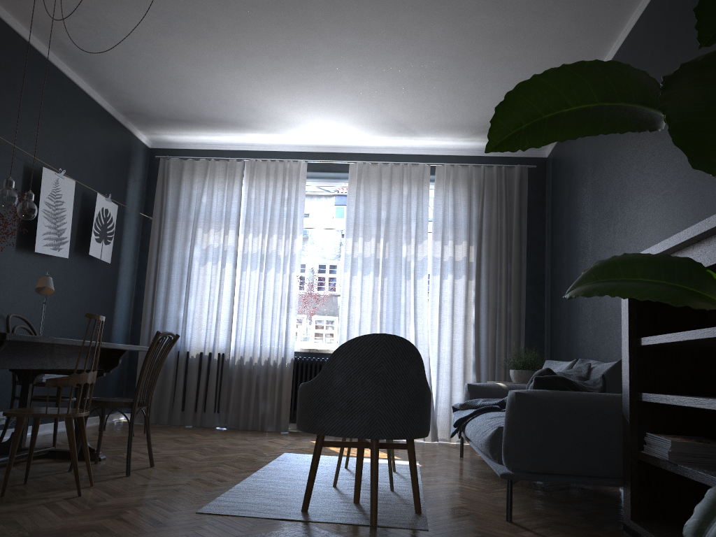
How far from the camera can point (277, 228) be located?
6417mm

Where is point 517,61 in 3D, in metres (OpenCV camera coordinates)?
(1.20, -1.63, 4.66)

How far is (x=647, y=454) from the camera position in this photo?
2.53 m

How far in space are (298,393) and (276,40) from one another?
2818mm

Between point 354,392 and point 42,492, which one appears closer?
point 354,392

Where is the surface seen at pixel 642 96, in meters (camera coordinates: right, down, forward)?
(0.41, -0.26, 0.89)

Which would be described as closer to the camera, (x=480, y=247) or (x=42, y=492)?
(x=42, y=492)

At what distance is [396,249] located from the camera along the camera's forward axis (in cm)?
626

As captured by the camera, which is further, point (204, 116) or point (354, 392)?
point (204, 116)

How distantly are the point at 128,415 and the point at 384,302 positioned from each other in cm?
290

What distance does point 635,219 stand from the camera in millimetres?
3855

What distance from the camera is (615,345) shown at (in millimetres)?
4120

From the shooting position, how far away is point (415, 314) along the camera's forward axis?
240 inches

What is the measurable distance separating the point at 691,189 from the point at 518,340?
10.2 ft

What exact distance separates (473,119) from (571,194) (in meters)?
1.13

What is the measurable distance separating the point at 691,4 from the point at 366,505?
301 cm

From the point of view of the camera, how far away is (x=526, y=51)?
14.8 feet

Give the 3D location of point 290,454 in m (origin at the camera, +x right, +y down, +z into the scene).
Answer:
(-0.50, 1.30, 4.56)

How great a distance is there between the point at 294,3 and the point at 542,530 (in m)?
3.43

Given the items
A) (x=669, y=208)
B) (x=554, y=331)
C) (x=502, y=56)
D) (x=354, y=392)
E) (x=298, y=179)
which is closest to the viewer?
(x=354, y=392)

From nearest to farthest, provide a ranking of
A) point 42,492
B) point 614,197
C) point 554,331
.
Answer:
1. point 42,492
2. point 614,197
3. point 554,331

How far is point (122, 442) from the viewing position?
474 centimetres

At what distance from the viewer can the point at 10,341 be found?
2957mm
